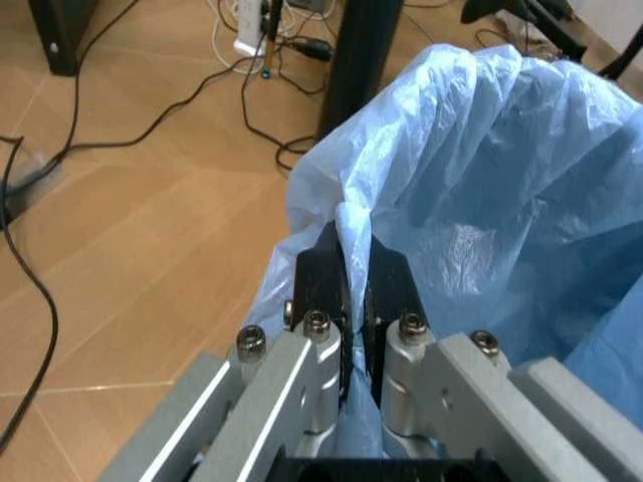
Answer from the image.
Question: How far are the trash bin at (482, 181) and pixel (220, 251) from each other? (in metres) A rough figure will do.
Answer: 0.57 m

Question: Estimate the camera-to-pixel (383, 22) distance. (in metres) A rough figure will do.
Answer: 0.26 m

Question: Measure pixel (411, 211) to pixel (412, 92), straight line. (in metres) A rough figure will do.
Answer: 0.06 m

